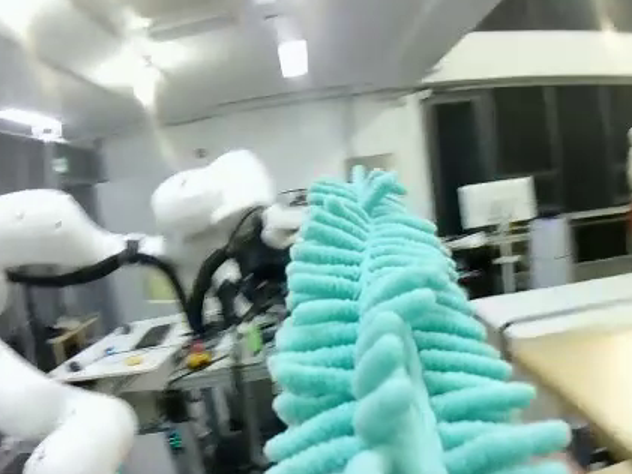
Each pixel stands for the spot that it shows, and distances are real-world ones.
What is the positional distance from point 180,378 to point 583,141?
19.608ft

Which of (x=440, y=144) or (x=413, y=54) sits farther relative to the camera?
(x=440, y=144)

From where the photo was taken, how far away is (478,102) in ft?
20.826

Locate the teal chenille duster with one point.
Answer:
[398,438]

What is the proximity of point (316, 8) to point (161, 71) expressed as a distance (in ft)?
5.378

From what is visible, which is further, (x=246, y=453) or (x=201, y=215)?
(x=246, y=453)

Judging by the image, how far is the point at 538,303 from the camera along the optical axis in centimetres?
189.7

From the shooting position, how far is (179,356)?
2.397 meters

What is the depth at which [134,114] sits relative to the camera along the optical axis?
5.331 metres

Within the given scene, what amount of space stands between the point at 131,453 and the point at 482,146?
5.501 meters

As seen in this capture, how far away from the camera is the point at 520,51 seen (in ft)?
19.166

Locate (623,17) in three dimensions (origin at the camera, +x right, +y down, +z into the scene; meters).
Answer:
(3.549, -2.739, 5.344)

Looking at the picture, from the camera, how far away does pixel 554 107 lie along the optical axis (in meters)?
6.232

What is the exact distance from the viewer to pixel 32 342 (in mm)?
3729

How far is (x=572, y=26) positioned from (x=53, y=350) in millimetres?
6262

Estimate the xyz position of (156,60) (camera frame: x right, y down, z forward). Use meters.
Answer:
(-1.274, -1.407, 4.029)

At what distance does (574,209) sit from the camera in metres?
6.403

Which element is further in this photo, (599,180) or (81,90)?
(599,180)
